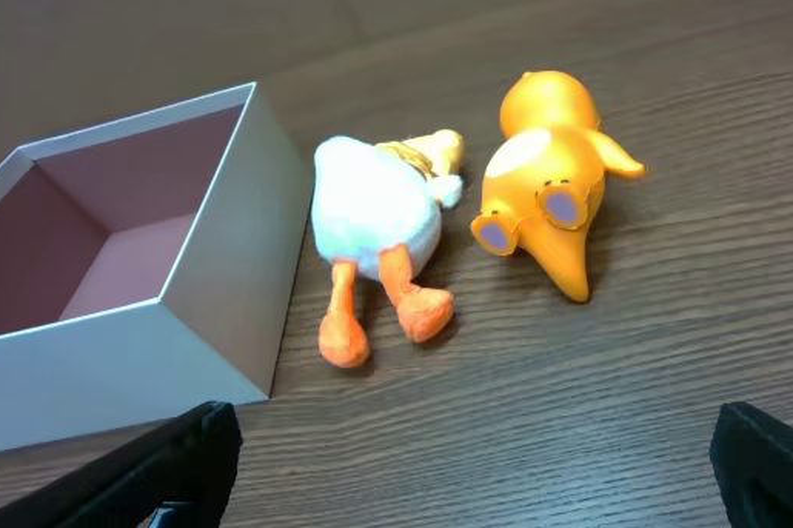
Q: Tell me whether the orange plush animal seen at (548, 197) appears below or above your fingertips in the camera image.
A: above
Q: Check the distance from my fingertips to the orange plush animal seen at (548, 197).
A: 0.159 metres
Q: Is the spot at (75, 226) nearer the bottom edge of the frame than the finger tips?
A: no
